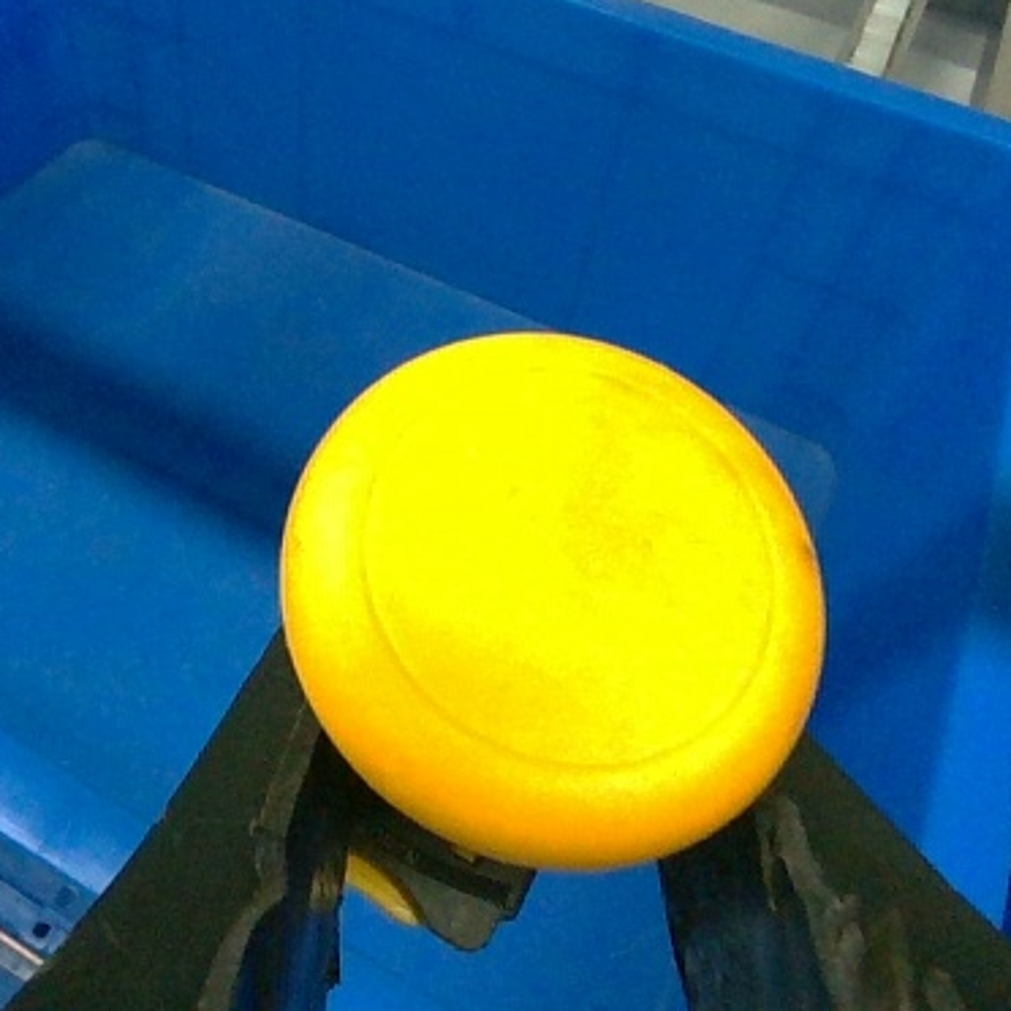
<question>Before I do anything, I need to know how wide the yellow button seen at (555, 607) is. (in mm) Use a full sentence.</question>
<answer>The span of the yellow button seen at (555, 607) from edge to edge is 36 millimeters.</answer>
